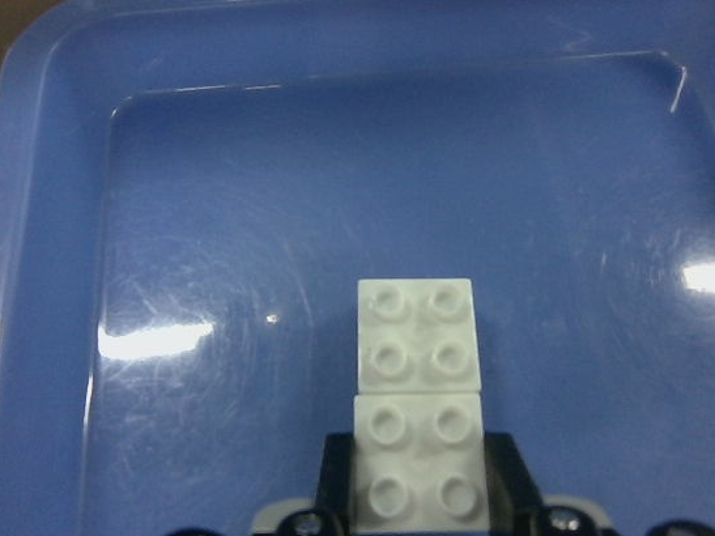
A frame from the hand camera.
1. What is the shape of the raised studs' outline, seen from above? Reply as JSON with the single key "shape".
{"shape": "round"}
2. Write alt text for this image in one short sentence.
Two white studded toy bricks sit end to end at a gripper over a shiny blue tray.
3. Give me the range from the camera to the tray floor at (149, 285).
Depth: 192 millimetres.
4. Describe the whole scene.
A scuffed blue tray with raised edges fills most of the view, with bright light reflecting off its surface on the left and right. Near the bottom, two white toy bricks with round studs line up end to end, and the nearer one is between the dark fingers of a gripper. The rest of the tray looks empty.
